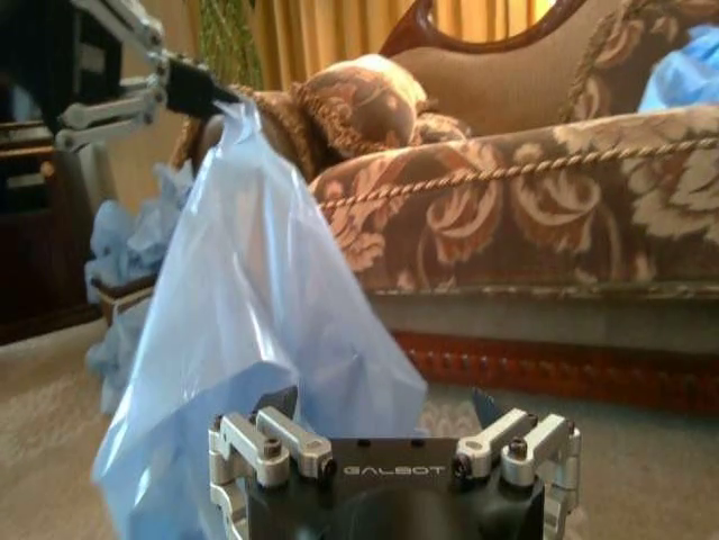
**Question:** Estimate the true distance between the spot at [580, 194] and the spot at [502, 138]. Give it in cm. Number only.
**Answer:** 16.1

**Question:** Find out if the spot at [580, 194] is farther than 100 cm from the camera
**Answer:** no

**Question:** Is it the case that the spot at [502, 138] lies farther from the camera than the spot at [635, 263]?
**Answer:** yes

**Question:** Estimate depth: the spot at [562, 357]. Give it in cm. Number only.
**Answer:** 72.1

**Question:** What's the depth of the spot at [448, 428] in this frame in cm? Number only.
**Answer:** 83.1

